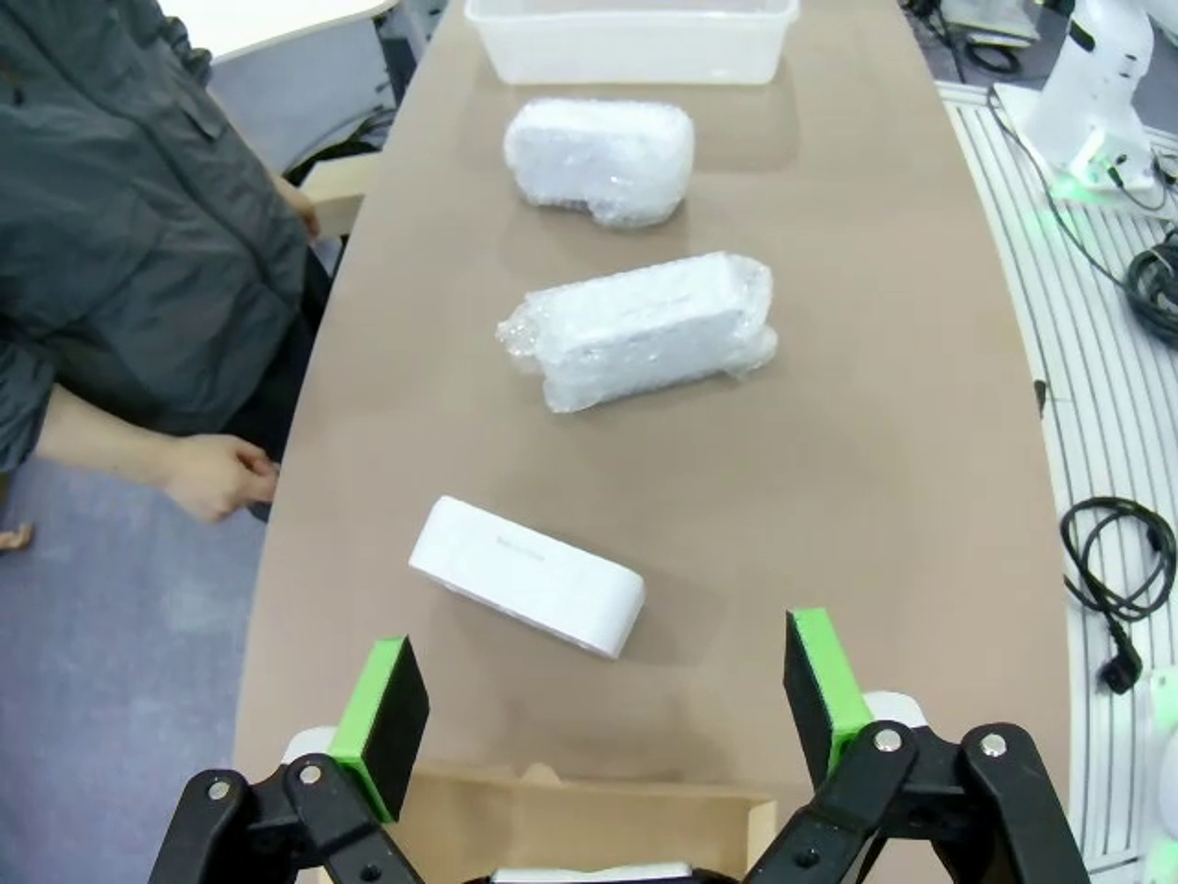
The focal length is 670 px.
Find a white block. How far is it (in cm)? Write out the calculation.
Pixel: (571, 593)
Endpoints: (423, 528), (634, 621)
Size in the image = √((634 − 423)² + (621 − 528)²) = 231 px
Actual size ≈ 13.5 cm
Depth = focal length × actual size / size in the image = 670 × 13.5 / 231 = 39.2 cm
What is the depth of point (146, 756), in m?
1.32
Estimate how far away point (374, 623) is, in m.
0.44
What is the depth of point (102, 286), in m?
0.45
